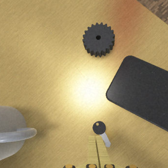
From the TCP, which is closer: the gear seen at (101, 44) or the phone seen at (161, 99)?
Given the gear seen at (101, 44) and the phone seen at (161, 99), the closer one to the gripper is the phone.
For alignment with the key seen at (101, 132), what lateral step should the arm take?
Compared with the fingertips, the key seen at (101, 132) sits off to the side by 1.3 cm to the right.
